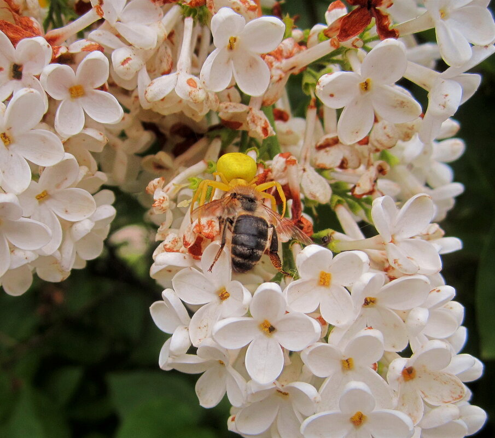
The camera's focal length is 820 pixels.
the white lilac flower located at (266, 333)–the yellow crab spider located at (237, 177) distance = 3 centimeters.
